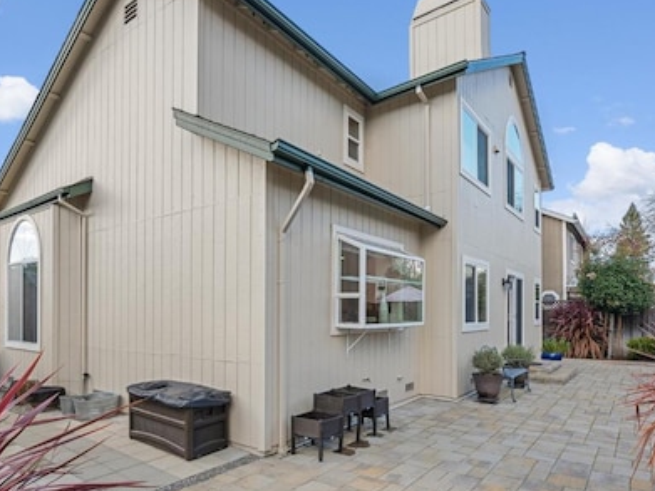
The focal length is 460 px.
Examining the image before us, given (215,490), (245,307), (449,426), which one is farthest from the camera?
(449,426)

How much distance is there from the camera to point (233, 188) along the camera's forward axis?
5192 mm

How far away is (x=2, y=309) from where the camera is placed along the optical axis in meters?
7.66

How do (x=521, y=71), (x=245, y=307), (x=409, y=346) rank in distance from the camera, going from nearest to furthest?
1. (x=245, y=307)
2. (x=409, y=346)
3. (x=521, y=71)

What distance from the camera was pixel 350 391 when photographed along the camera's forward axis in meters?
5.78

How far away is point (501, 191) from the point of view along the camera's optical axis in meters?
10.7

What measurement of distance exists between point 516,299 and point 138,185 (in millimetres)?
9539

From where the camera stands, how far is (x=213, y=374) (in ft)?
17.0

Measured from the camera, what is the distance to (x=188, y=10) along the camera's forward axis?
6.15 meters

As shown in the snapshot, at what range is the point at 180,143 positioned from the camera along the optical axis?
5.88 m

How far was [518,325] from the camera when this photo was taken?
39.4 ft

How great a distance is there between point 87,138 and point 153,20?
7.48 ft

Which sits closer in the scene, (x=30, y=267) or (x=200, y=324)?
(x=200, y=324)

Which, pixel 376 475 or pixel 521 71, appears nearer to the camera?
pixel 376 475

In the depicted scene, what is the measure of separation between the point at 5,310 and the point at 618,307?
16144 millimetres

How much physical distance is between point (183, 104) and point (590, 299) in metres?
14.1

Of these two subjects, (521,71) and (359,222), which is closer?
(359,222)

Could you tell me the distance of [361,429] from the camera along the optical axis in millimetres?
5775

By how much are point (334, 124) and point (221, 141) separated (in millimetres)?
3795

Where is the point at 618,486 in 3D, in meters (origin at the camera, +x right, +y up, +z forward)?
(2.69, -2.25, 4.39)

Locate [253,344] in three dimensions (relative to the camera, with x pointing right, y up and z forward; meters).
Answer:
(-0.81, -1.08, 4.85)

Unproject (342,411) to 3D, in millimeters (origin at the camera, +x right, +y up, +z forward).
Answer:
(156, -1887, 5130)

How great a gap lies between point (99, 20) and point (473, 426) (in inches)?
334
